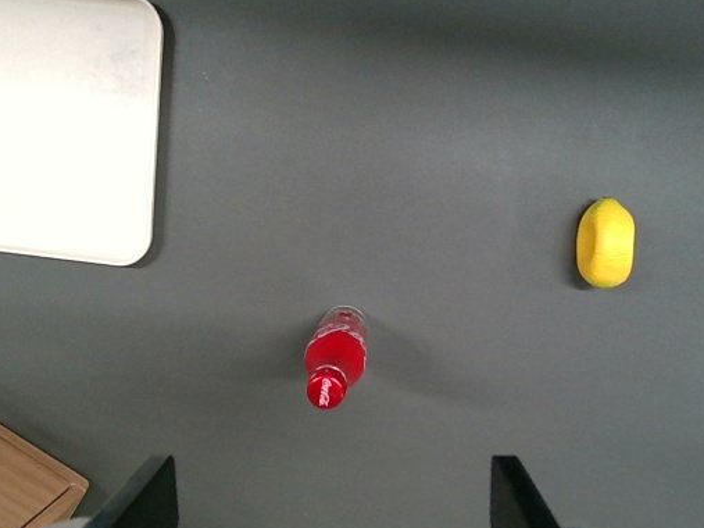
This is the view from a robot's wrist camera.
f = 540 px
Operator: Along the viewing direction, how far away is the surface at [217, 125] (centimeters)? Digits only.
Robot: 54.9
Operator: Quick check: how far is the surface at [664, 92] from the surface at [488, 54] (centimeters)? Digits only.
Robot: 17.7
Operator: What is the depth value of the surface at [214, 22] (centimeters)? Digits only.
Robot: 53.7
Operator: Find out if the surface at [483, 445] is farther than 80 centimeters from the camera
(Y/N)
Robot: N
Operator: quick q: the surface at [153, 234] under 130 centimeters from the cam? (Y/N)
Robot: Y
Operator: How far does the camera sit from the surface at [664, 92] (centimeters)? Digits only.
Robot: 52.2
